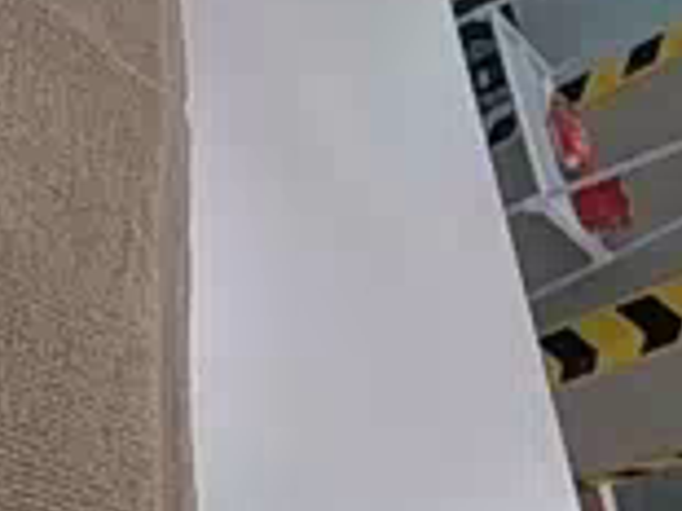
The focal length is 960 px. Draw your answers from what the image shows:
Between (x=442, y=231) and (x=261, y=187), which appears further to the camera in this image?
(x=442, y=231)

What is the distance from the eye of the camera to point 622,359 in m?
2.09

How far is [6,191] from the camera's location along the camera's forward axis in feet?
0.78

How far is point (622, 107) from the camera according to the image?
230.2 centimetres

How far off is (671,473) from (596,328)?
5.887 feet

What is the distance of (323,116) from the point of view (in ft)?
1.34

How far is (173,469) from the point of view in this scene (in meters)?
0.25

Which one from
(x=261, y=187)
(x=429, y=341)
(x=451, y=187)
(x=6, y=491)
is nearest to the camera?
(x=6, y=491)

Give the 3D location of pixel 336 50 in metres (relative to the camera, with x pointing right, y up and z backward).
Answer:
(-0.003, 0.096, -0.449)

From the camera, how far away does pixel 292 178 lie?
0.36 meters

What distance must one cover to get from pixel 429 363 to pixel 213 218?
0.404 ft

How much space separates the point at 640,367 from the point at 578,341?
172 mm

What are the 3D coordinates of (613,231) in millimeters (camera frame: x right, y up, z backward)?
(583, 53, -2120)

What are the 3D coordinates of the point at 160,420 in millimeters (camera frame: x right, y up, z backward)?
(-48, -43, -249)

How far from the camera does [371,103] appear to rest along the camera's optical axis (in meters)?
0.46

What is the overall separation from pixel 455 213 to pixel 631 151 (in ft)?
6.15

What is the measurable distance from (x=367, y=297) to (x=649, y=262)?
71.43 inches

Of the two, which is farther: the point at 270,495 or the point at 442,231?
the point at 442,231

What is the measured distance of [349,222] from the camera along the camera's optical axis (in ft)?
1.27

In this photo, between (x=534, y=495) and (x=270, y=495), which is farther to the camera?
(x=534, y=495)

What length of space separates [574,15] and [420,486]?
233.8 cm

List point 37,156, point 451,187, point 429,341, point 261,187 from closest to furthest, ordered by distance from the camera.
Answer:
1. point 37,156
2. point 261,187
3. point 429,341
4. point 451,187

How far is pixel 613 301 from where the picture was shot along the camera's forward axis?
2098 mm
